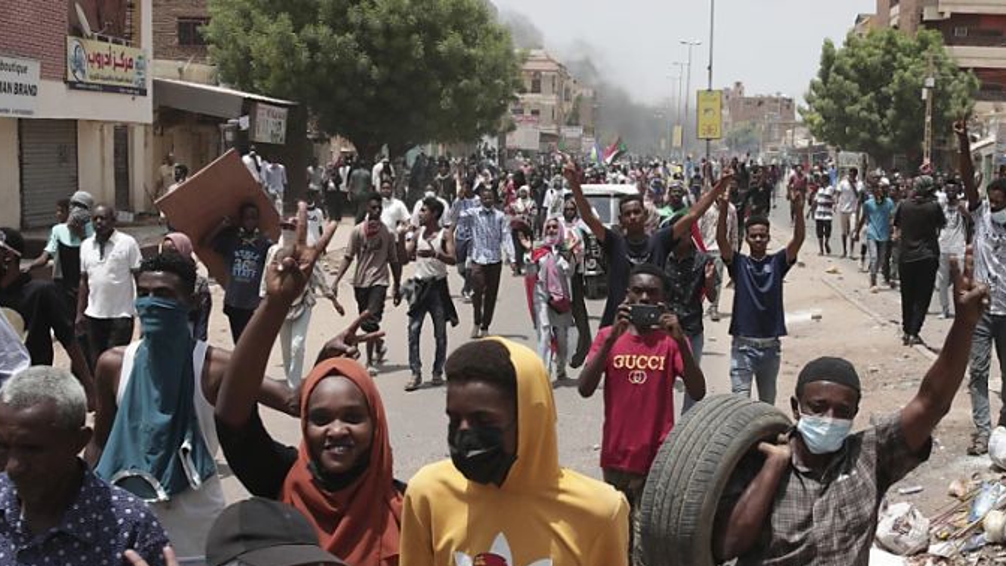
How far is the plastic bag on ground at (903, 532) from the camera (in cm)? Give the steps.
Edge pixels: (877, 528), (931, 528)
True span: about 28.2 cm
Span in the image = 931 - 877 = 54 px
Focal length: about 1370 px
Depth = focal length * true span / span in the image = 1370 * 28.2 / 54 = 715.4 cm
